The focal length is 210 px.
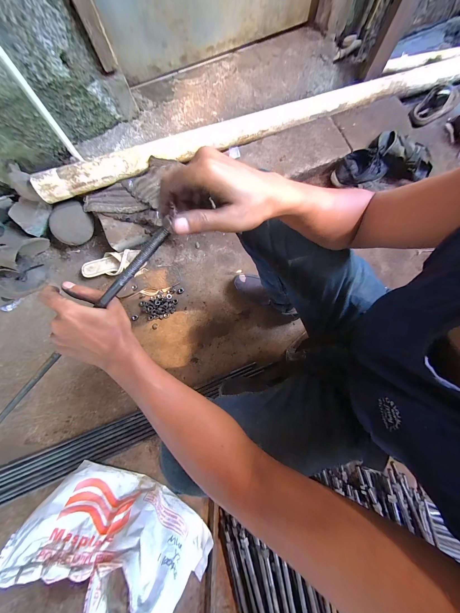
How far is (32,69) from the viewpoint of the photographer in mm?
587

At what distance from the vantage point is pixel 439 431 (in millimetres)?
206

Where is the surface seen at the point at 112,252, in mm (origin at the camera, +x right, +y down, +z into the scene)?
(-452, -208, 818)

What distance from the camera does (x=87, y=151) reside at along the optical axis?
78.4 cm

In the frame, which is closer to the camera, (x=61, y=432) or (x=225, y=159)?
(x=225, y=159)

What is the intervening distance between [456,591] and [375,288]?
0.401 metres

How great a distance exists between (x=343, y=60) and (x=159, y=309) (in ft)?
4.184

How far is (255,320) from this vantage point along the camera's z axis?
78.9 cm

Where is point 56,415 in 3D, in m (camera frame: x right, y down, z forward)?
(-0.593, 0.373, 0.726)

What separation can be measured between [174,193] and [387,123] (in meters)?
1.181

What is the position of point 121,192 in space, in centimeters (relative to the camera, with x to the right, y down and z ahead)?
(-39.9, -42.3, 78.3)

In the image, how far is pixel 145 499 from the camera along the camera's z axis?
60.4cm

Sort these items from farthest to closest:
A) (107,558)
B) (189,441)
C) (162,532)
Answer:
(162,532)
(107,558)
(189,441)

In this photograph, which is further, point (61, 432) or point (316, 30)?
point (316, 30)

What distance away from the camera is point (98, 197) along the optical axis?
790mm

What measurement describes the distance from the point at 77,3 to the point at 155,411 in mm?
983

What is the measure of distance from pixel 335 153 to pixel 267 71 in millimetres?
424

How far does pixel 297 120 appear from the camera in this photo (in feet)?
2.795

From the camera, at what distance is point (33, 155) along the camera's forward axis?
758 millimetres

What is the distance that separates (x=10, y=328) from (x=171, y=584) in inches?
36.83

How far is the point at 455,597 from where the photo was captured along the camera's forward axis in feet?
0.427

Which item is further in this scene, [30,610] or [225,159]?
[30,610]

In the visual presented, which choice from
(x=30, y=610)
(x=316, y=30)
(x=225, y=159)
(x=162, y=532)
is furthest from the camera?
(x=316, y=30)
